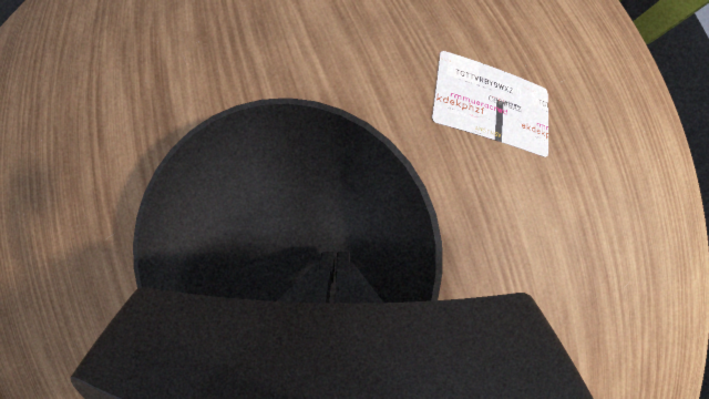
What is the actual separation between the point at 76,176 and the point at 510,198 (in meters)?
0.300

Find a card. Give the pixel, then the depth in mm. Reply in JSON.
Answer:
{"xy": [491, 103], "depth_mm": 173}

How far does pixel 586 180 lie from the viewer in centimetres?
17.3

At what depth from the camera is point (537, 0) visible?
0.191 meters

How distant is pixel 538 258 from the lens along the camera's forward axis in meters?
0.164

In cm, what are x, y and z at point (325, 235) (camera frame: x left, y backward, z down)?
(1.5, -15.6, 1.9)

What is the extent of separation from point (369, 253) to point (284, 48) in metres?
0.136

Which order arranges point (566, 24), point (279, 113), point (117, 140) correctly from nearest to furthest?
point (279, 113)
point (117, 140)
point (566, 24)

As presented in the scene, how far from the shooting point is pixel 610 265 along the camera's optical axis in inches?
6.57

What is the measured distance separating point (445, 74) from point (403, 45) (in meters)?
0.033

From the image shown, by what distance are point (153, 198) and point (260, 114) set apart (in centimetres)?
6.7

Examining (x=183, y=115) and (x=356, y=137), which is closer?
(x=356, y=137)

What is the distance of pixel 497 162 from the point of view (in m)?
0.170

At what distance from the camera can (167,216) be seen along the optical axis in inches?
5.23

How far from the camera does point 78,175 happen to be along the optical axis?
0.154 metres

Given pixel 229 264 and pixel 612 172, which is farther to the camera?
pixel 612 172

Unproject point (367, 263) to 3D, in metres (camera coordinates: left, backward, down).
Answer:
(-0.007, -0.153, 0.033)

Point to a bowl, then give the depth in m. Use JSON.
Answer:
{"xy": [286, 206], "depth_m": 0.156}

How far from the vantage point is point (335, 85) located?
6.68 inches
